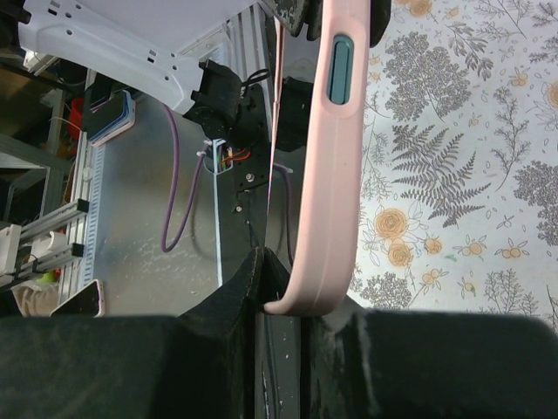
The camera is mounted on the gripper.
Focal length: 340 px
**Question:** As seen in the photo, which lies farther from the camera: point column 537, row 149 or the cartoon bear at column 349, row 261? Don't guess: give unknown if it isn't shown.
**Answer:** unknown

